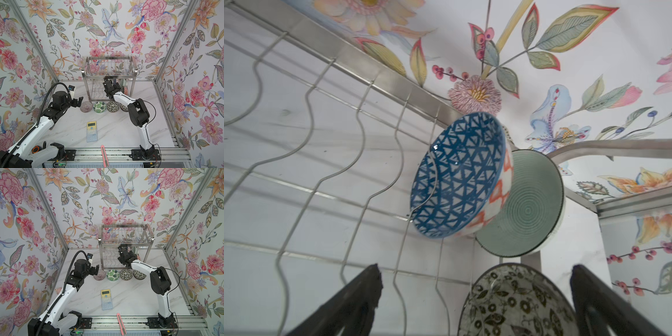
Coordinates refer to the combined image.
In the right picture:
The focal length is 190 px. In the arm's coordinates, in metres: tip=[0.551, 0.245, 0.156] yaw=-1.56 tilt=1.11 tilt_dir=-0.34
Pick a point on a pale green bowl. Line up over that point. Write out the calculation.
Pale green bowl: pixel (530, 207)
Going straight down, the gripper lands at: (394, 281)
Error right in the picture ~ 0.102 m
Error up in the picture ~ 0.062 m
Picture right, in the arm's axes = (cos(yaw), sin(yaw)) = (cos(-1.56), sin(-1.56)) = (0.011, -1.000)
Picture up, in the arm's axes = (-sin(yaw), cos(yaw)) = (1.000, 0.011)
Move = error right * picture right + error up * picture up = 0.102 * (0.011, -1.000) + 0.062 * (1.000, 0.011) = (0.063, -0.101) m
New position = tip + move = (0.551, 0.245) + (0.063, -0.101) = (0.614, 0.144) m
Length of the move = sqrt(0.063**2 + (-0.101)**2) = 0.119 m
Lined up before moving (within 0.02 m)? 0.119 >= 0.02, so no
